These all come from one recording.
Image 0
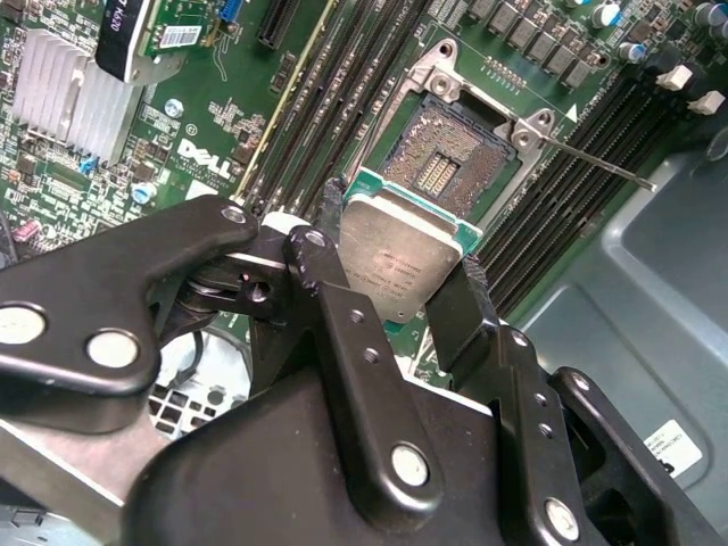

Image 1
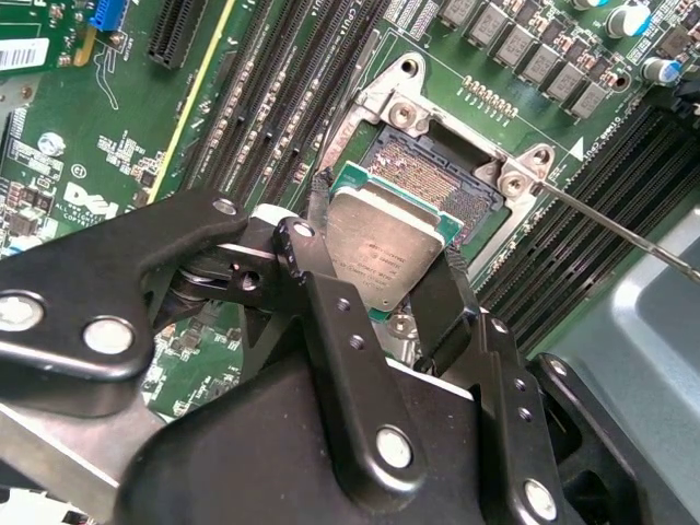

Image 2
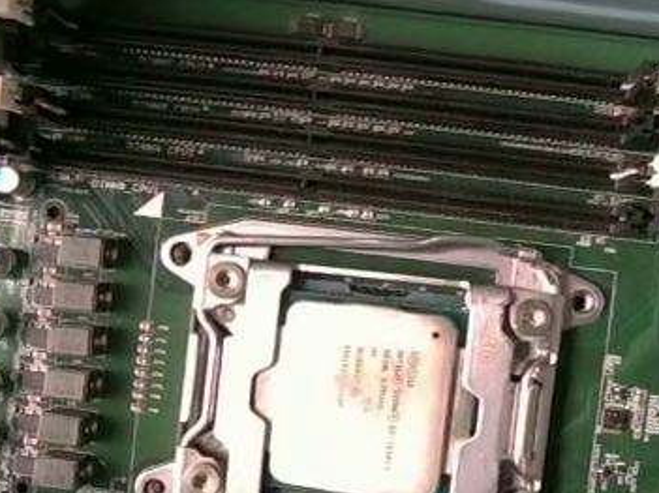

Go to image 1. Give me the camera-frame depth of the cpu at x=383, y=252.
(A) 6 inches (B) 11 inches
(A) 6 inches
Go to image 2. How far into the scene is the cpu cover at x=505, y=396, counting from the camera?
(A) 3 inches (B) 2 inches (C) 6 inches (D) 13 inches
(C) 6 inches
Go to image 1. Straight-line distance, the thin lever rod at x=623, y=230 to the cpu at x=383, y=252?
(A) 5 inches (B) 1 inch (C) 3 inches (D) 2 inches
(C) 3 inches
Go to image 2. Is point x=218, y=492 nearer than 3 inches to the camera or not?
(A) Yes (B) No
(B) No
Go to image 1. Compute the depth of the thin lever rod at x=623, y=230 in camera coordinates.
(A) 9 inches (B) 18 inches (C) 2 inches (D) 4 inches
(D) 4 inches
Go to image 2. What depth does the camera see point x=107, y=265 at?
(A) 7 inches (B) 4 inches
(A) 7 inches
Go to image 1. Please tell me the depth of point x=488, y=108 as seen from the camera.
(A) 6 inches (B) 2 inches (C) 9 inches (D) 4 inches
(A) 6 inches
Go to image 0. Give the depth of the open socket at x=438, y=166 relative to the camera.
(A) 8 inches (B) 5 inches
(A) 8 inches
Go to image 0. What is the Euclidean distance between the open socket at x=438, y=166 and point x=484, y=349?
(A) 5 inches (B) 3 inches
(A) 5 inches
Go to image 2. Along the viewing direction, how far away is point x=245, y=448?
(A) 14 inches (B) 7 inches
(B) 7 inches
